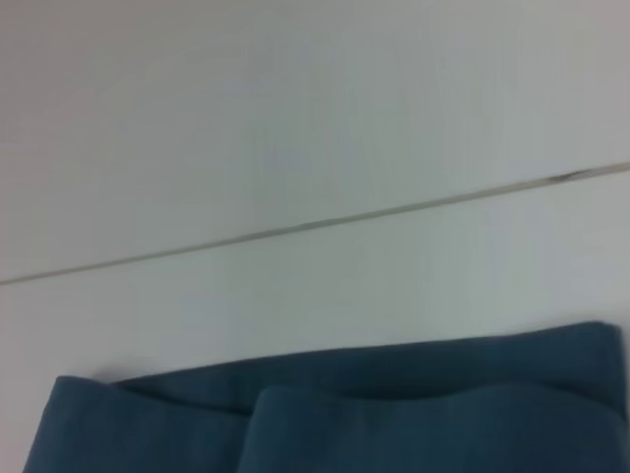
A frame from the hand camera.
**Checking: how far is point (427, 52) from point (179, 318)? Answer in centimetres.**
About 16.7 centimetres.

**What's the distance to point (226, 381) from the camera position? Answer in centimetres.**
That's 34.0 centimetres.

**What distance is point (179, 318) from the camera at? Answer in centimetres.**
Maybe 37.2 centimetres.

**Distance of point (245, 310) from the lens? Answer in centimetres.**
Around 35.6 centimetres.

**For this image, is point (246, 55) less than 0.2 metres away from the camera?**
No

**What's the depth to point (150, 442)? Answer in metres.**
About 0.334 metres from the camera.

